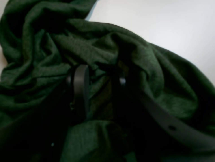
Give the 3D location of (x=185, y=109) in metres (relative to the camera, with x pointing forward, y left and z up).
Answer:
(0.105, -0.064, -0.024)

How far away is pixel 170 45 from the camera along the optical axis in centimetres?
12.9

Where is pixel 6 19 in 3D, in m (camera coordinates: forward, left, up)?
(0.103, 0.091, 0.055)

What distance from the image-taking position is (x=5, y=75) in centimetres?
10.2

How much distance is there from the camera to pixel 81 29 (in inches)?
4.48

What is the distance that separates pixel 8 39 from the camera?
0.11 meters

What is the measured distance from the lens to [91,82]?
107 mm

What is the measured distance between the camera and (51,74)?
0.10 meters

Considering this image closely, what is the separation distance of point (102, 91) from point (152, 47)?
0.06 m

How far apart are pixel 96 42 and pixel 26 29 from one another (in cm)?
6.3

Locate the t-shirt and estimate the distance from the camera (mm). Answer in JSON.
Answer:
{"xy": [44, 56], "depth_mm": 109}

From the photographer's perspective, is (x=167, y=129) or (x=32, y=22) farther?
(x=32, y=22)

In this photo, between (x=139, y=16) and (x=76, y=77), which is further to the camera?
(x=139, y=16)

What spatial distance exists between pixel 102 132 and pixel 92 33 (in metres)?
0.09

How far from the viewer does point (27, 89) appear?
101mm

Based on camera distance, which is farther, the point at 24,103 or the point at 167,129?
the point at 24,103

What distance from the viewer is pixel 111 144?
0.10m

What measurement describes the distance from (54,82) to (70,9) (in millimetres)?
69
